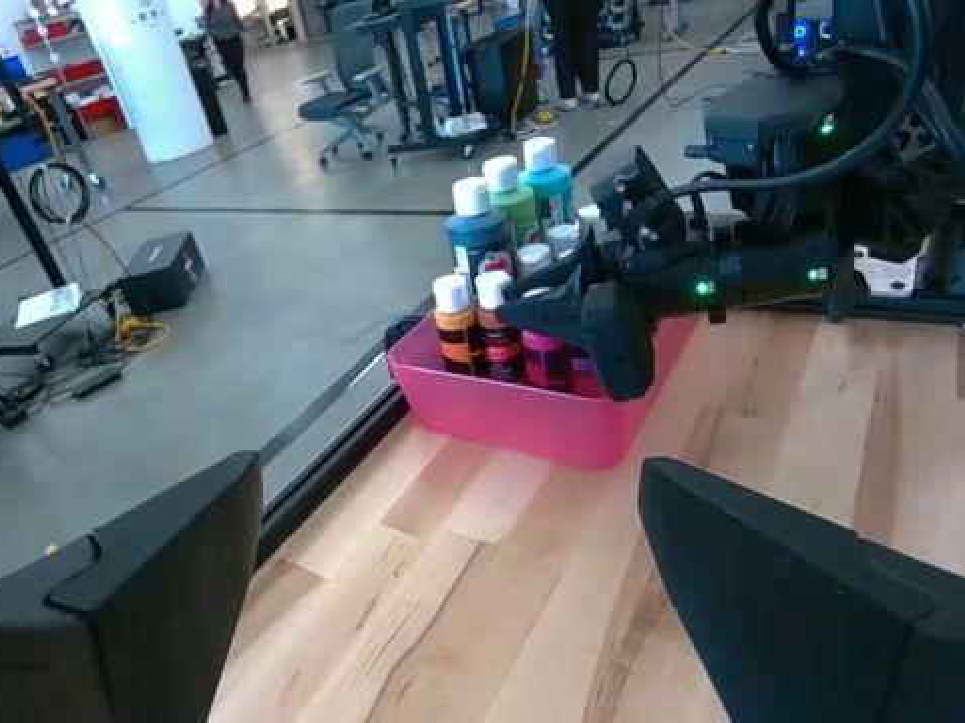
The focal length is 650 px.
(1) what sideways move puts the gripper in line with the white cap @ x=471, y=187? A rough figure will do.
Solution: right 48 mm
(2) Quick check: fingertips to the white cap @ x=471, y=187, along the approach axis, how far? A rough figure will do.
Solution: 425 mm
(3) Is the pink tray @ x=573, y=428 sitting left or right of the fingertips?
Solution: right
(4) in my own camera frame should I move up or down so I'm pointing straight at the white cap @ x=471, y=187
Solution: up
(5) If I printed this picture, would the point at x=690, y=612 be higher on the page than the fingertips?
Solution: no
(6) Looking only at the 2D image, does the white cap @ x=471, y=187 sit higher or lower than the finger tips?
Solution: higher
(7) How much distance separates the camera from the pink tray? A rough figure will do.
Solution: 430 mm
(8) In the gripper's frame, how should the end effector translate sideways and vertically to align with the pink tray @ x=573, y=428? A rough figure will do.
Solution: right 108 mm, then down 129 mm
